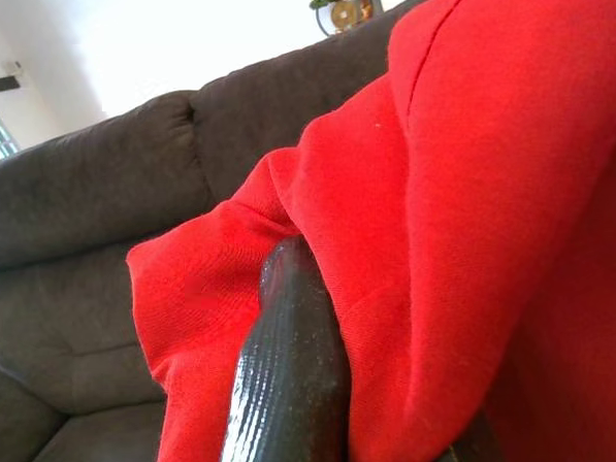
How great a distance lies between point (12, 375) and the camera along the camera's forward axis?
0.853 meters

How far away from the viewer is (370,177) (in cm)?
7.6

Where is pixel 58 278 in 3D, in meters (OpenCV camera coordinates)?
(-0.485, 0.093, 0.807)

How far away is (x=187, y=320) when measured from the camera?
0.328 feet

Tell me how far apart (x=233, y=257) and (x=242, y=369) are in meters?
0.044

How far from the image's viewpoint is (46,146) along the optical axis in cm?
73.7

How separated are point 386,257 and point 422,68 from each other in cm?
2.9

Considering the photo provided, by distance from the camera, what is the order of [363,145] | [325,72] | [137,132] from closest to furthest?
[363,145]
[325,72]
[137,132]

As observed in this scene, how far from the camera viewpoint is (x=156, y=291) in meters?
0.103

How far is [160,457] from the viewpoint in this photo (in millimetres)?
82

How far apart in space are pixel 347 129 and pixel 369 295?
0.046 m

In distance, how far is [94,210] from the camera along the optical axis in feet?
2.374

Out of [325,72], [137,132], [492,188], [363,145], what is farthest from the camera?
[137,132]

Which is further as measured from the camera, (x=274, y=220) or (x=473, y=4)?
(x=274, y=220)

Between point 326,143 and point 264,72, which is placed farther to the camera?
point 264,72

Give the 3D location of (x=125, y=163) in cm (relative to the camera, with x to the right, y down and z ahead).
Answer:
(-30.0, -11.1, 68.3)

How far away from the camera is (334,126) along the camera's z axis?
98mm

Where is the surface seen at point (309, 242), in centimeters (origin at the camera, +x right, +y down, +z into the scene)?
(0.0, 0.2, 7.6)

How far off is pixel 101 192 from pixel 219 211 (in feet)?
2.222

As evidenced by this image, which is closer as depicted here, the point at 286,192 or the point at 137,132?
the point at 286,192

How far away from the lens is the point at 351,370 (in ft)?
0.186

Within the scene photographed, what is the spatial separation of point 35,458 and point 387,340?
39.36 inches
